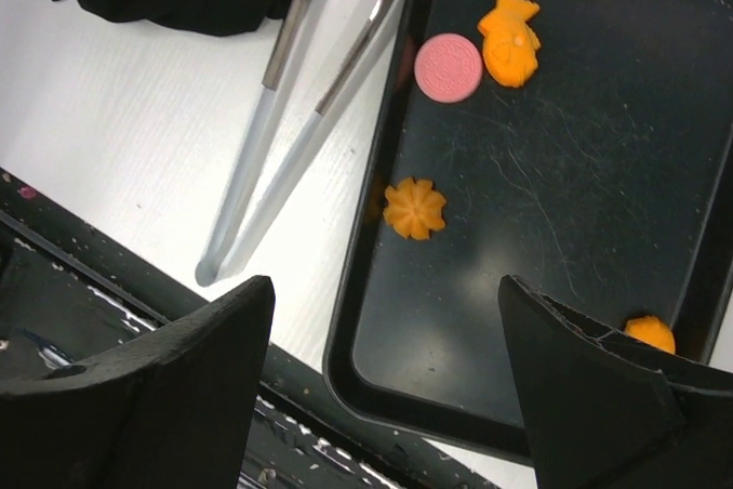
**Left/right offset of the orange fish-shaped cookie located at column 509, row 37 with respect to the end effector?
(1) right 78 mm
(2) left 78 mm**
(1)

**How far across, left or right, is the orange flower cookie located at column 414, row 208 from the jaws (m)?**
right 0.018 m

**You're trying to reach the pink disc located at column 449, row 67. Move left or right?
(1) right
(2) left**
(1)

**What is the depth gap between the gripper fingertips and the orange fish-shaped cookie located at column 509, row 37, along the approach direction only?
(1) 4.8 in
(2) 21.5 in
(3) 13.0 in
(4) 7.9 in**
(4)

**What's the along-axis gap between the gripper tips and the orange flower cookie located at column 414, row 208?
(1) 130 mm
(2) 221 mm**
(1)

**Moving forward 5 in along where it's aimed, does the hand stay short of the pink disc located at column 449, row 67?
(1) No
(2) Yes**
(2)

